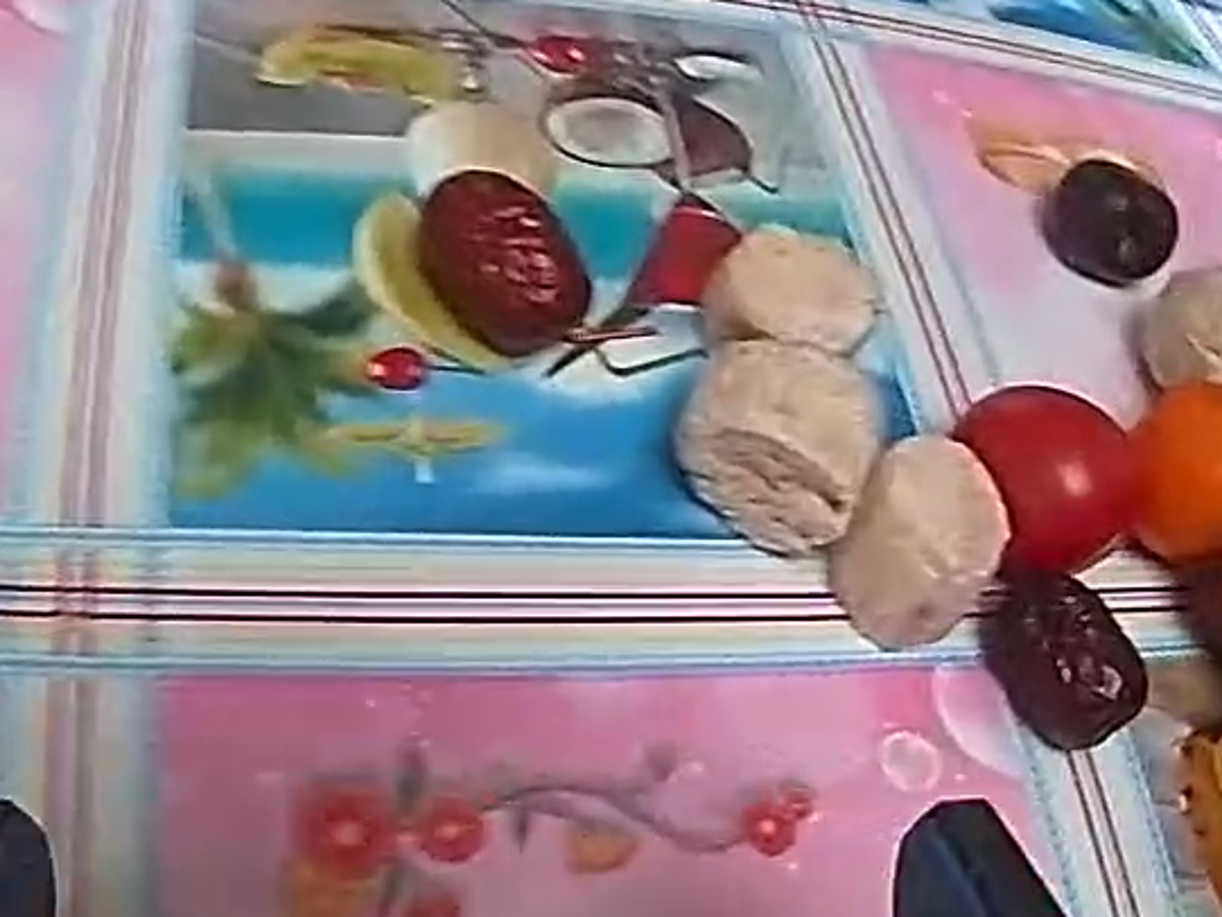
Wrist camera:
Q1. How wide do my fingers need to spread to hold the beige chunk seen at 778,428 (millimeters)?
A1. Roughly 27 millimeters.

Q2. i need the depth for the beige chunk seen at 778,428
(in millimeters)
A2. Roughly 189 millimeters.

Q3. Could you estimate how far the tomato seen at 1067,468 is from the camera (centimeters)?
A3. Roughly 19.6 centimeters.

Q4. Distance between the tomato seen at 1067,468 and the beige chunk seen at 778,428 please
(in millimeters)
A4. Roughly 48 millimeters.

